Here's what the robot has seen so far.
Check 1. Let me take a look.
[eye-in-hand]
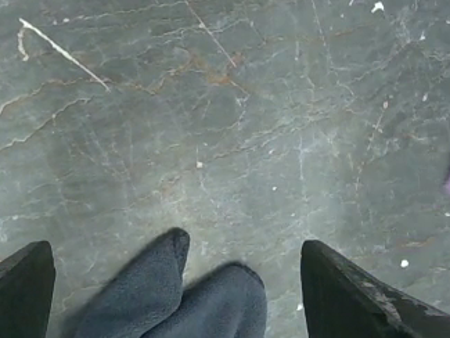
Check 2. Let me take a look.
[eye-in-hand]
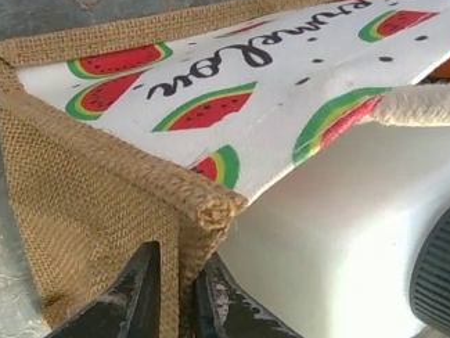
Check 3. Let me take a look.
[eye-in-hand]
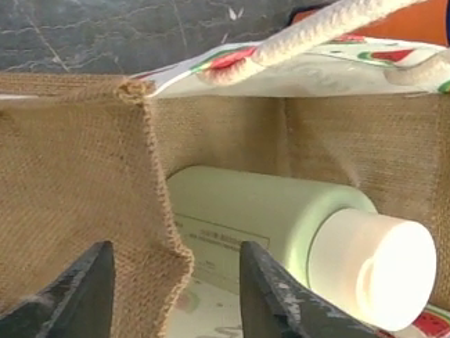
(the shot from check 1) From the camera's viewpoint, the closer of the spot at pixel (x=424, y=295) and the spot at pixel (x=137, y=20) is the spot at pixel (x=137, y=20).
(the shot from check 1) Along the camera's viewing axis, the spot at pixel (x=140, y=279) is 35.7 centimetres out.
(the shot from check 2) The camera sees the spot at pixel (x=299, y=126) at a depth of 12.9 centimetres.
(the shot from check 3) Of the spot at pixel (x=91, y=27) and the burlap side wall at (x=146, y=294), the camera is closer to the burlap side wall at (x=146, y=294).
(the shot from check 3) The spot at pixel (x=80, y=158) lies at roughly 19.9 centimetres from the camera.
